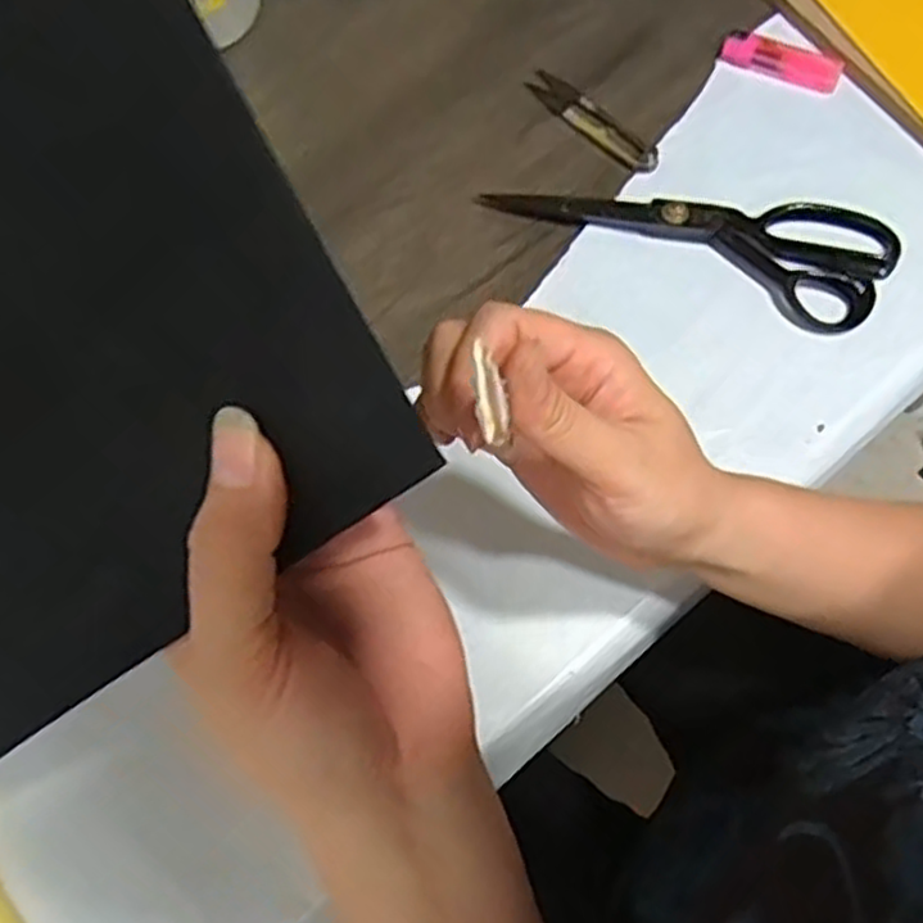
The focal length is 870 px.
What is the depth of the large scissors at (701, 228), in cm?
52.7
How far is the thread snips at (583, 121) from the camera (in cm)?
55.0
